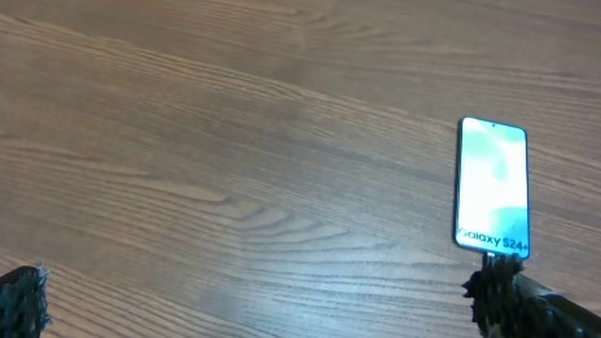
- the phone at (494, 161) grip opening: 3.1 inches
